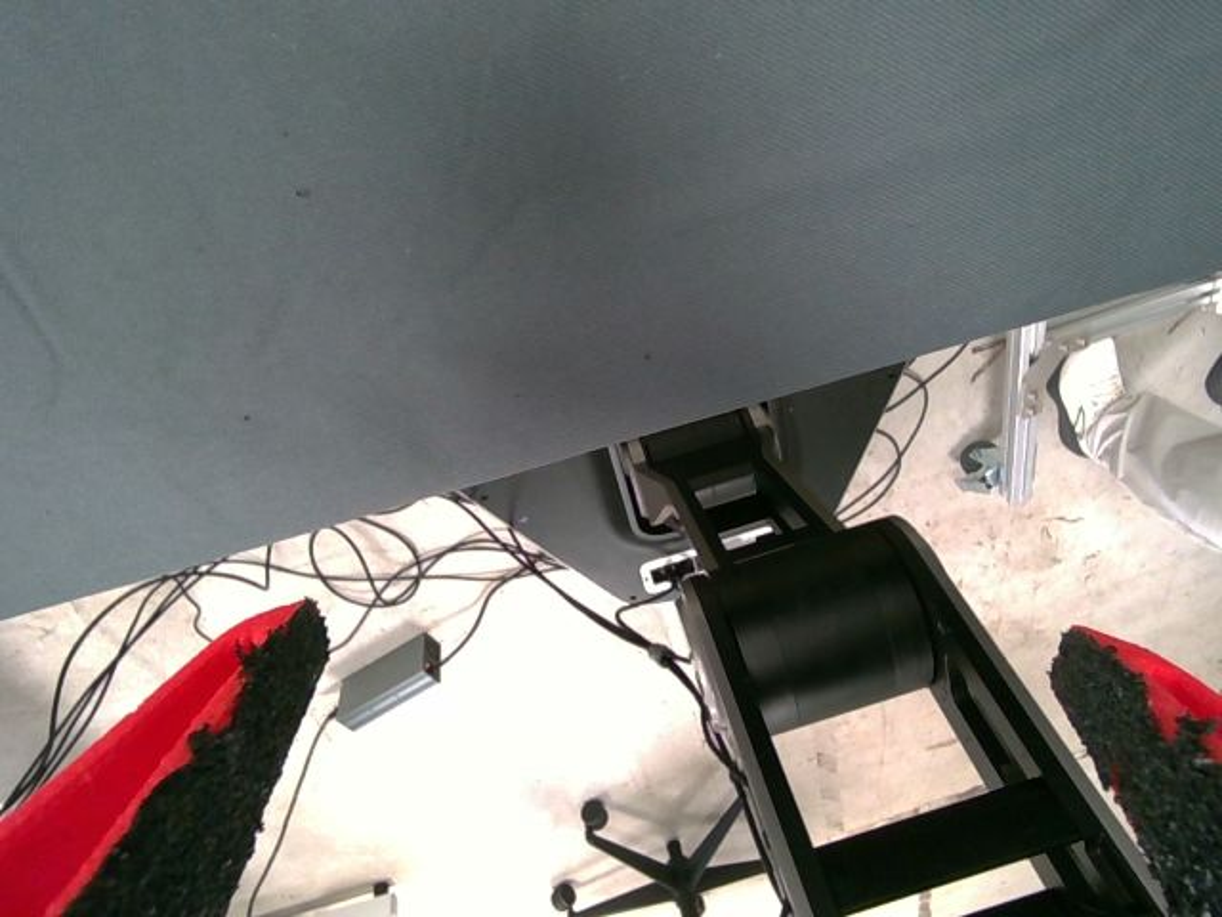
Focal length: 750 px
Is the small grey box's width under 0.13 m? yes
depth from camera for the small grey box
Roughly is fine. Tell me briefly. The depth of the small grey box is 1.4 m.
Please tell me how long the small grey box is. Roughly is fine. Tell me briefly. From one end to the other, the small grey box is roughly 0.2 m.
